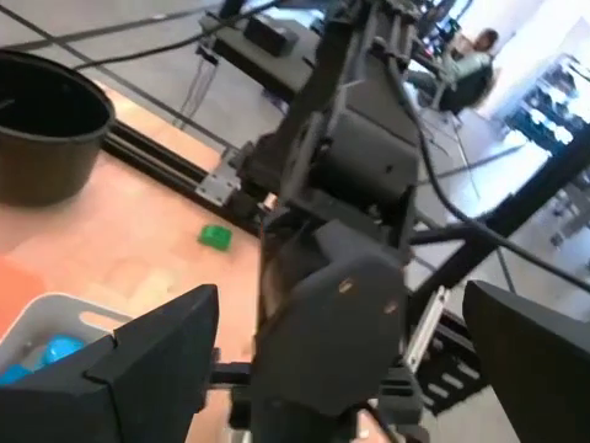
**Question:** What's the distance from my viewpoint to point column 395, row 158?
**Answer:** Looks like 23.1 cm.

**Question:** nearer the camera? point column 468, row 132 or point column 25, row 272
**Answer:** Point column 25, row 272, by the look of it.

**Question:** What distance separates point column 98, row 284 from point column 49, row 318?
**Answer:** About 10.8 cm.

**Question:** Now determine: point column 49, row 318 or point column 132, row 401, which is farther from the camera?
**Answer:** The more distant is point column 49, row 318.

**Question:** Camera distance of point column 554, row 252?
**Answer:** Approximately 383.0 cm.

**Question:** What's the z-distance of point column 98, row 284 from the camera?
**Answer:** It's 48.9 cm away.

